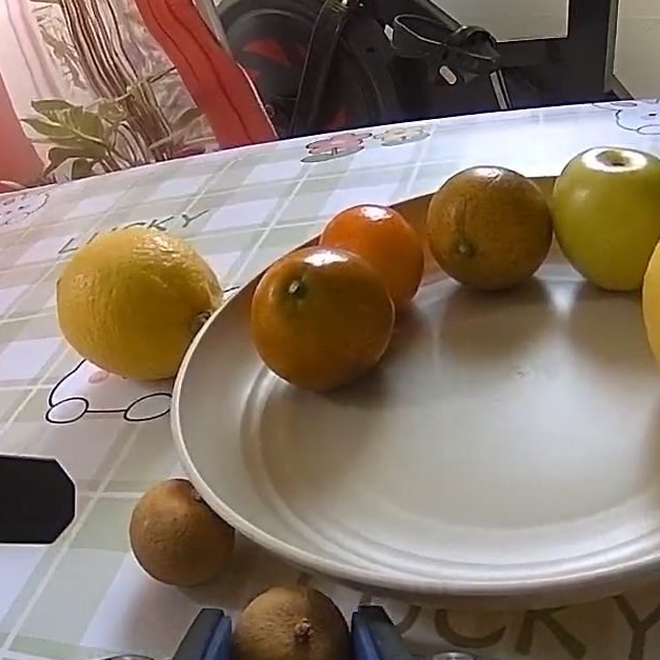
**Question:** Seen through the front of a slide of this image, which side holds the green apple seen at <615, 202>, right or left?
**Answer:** Right.

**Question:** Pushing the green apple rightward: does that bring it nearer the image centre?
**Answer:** No.

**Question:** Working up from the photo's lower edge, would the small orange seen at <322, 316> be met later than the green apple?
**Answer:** No.

